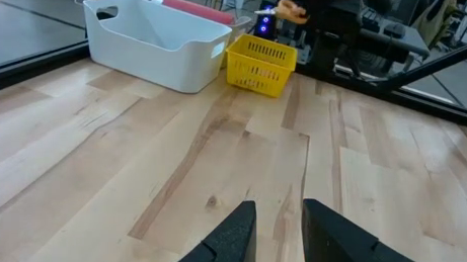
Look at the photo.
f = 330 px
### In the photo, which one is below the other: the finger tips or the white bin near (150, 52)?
The finger tips

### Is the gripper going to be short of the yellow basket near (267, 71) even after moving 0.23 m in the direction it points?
Yes

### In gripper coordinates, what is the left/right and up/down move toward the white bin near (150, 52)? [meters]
0.150 to the left, 0.036 up

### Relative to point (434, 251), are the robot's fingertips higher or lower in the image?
Higher

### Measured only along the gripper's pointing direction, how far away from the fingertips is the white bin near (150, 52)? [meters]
0.383

